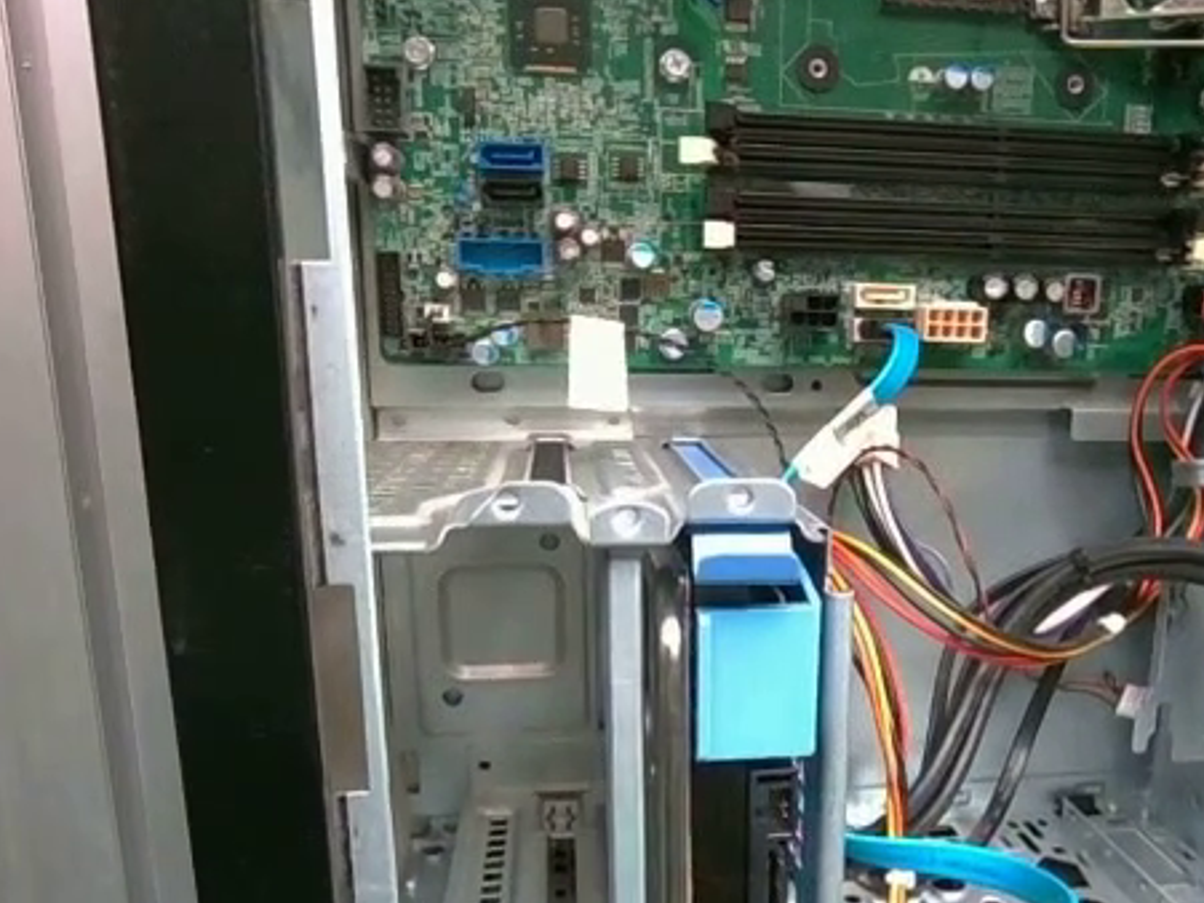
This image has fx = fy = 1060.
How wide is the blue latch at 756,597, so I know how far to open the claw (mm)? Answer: I'd estimate 20 millimetres.
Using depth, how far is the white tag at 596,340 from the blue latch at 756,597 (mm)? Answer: Looks like 98 millimetres.
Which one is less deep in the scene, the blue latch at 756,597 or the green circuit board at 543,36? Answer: The blue latch is nearer the lens.
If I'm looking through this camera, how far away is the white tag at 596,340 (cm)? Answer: The camera is 24.6 centimetres from the white tag at 596,340.
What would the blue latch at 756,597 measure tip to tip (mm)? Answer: About 39 millimetres.
